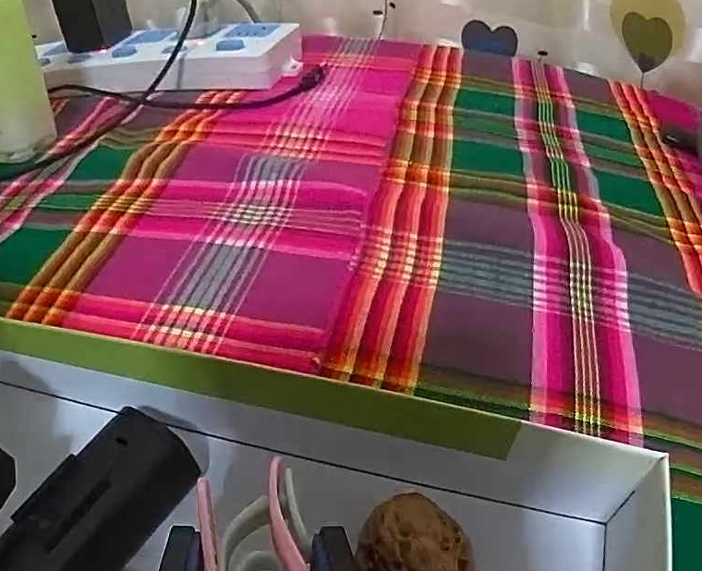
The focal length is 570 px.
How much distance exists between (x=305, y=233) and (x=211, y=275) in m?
0.043

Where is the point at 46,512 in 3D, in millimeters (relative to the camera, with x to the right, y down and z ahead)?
(-71, 52, 112)

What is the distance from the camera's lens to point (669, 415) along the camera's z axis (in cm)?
16.4

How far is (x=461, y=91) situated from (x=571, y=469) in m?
0.279

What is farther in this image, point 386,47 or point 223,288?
point 386,47

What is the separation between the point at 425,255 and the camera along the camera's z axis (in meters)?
0.218

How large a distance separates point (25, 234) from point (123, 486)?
0.168m

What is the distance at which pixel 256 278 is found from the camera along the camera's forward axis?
0.206m

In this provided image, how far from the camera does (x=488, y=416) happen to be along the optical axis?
0.396ft

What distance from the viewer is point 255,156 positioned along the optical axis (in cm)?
27.5

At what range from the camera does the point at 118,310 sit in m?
0.195

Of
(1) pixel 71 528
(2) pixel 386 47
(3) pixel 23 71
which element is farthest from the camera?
(2) pixel 386 47

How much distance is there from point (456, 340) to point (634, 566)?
94 millimetres

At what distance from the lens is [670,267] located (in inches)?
8.70

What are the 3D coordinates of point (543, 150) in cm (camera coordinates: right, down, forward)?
(10.5, -7.6, 29.1)

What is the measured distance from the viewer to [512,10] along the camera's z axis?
0.410 m

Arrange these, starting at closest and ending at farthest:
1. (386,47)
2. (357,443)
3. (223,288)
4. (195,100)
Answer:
(357,443) → (223,288) → (195,100) → (386,47)

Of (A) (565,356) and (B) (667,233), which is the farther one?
(B) (667,233)

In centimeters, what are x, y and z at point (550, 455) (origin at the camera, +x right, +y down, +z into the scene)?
(4.8, 3.7, 12.3)

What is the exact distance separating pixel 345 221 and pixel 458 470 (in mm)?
125

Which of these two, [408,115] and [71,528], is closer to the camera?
[71,528]

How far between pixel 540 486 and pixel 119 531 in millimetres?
104

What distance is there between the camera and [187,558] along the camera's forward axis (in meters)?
0.092
